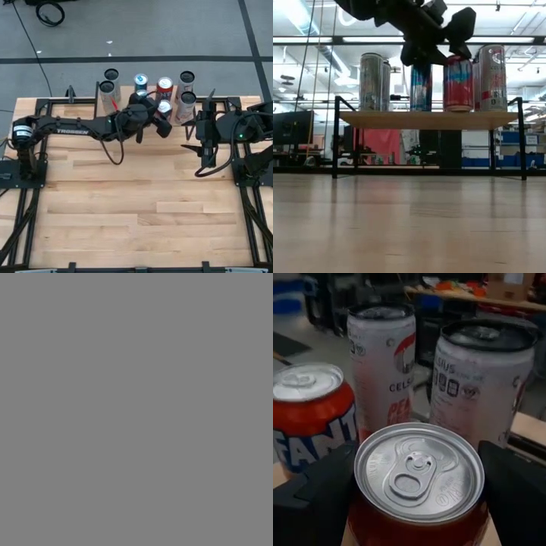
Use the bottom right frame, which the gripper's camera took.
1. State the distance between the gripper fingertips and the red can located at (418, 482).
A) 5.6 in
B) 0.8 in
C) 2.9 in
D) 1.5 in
B)
